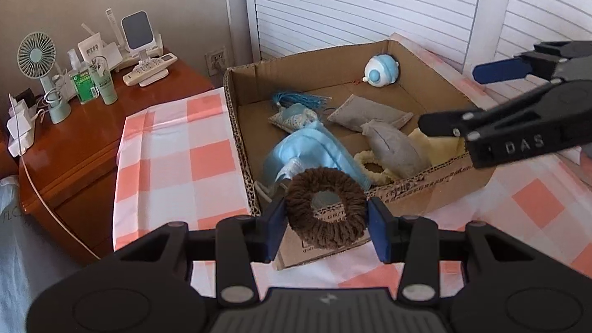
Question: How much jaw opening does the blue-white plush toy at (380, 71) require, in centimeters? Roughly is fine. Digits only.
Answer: 5

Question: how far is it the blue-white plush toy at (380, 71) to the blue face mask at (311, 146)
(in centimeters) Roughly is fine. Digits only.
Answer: 22

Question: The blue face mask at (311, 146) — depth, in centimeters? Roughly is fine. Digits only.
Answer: 25

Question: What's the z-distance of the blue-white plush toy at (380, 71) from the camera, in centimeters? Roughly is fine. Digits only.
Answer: 43

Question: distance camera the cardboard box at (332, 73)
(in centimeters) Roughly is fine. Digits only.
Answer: 45

